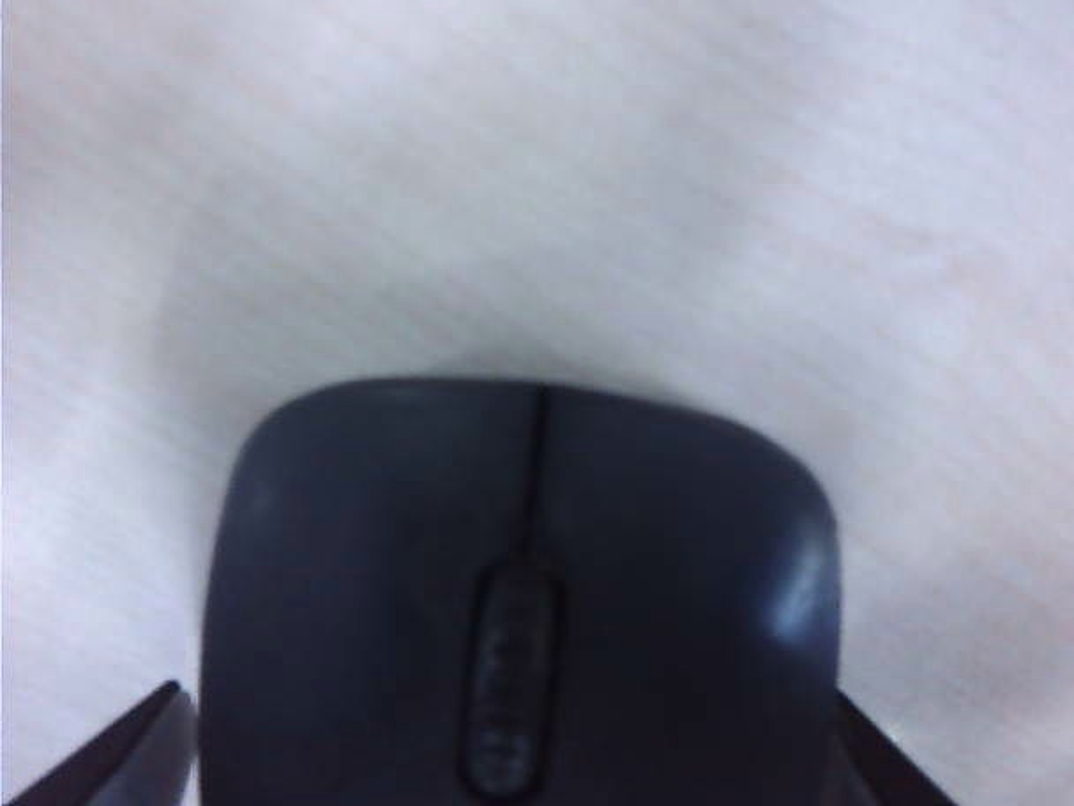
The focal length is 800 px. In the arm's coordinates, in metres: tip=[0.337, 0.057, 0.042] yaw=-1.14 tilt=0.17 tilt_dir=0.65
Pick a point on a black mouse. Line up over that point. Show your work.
Black mouse: pixel (514, 614)
Spot straight below the gripper: (500, 692)
Offset right in the picture ≈ 0.003 m
Offset up in the picture ≈ 0.015 m
Picture right, in the arm's axes = (cos(yaw), sin(yaw)) = (cos(-1.14), sin(-1.14)) = (0.418, -0.909)
Picture up, in the arm's axes = (-sin(yaw), cos(yaw)) = (0.909, 0.418)
Move = offset right * picture right + offset up * picture up = 0.003 * (0.418, -0.909) + 0.015 * (0.909, 0.418) = (0.015, 0.004) m
New position = tip + move = (0.337, 0.057) + (0.015, 0.004) = (0.352, 0.061) m
Length of the move = sqrt(0.015^2 + 0.004^2) = 0.016 m
Lined up already (within 0.02 m)? 0.016 < 0.02, so yes
